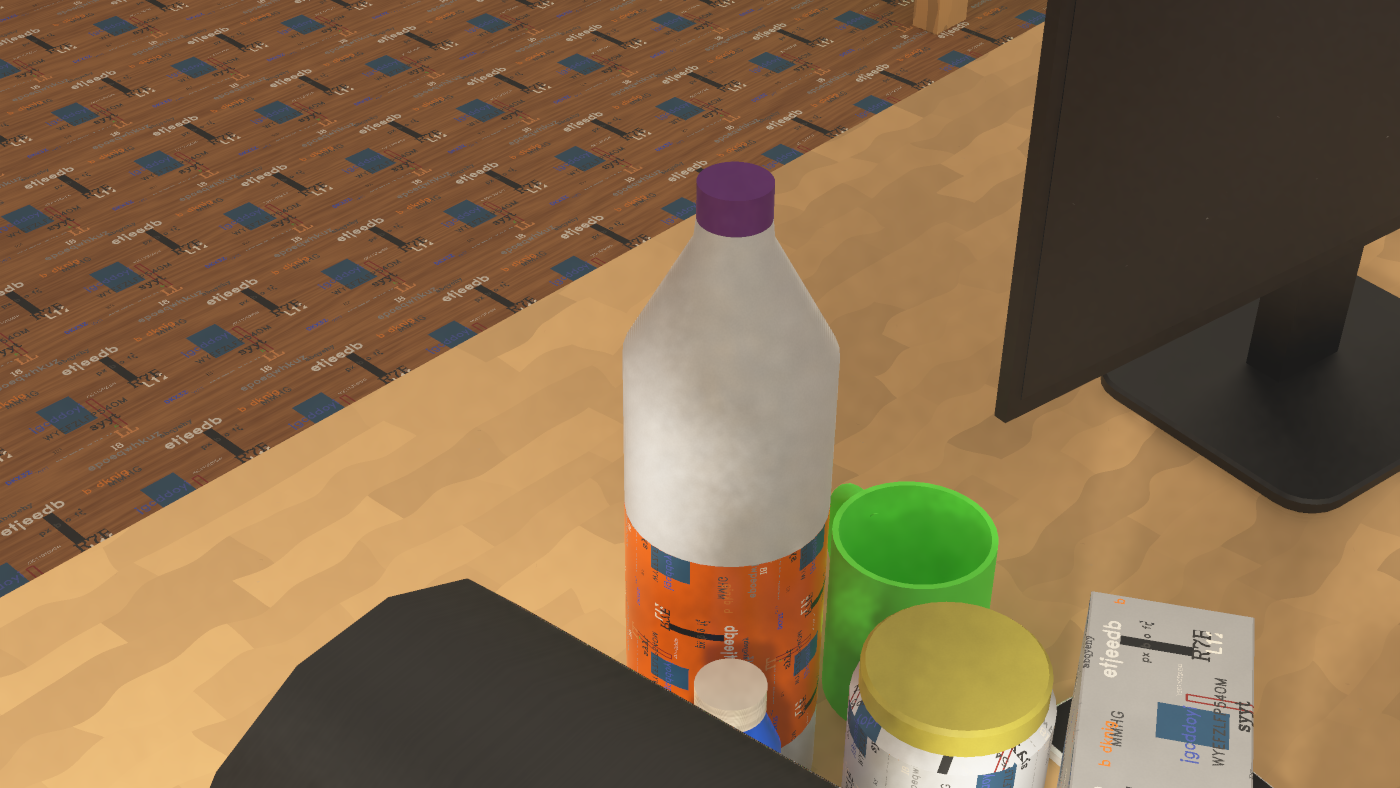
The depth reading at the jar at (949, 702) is 78 centimetres.
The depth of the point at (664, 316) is 76 centimetres.
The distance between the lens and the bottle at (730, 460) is 76 centimetres.
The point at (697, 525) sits 78 centimetres from the camera.
